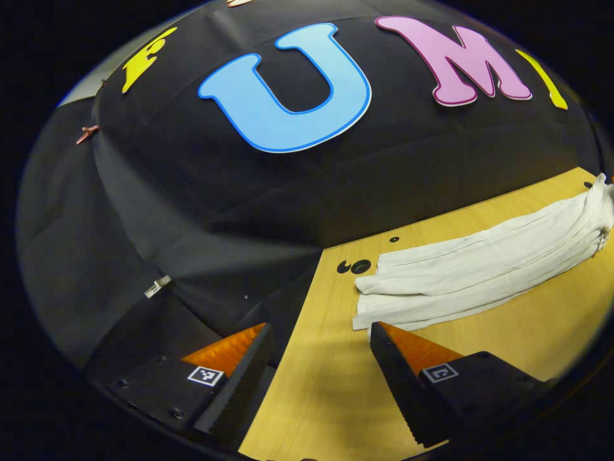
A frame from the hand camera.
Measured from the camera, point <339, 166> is 419 millimeters away.
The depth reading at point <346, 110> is 316 millimeters.
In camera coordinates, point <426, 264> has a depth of 377 millimeters.
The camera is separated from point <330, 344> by 327 millimeters.
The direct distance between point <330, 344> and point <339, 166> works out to 409 millimeters.
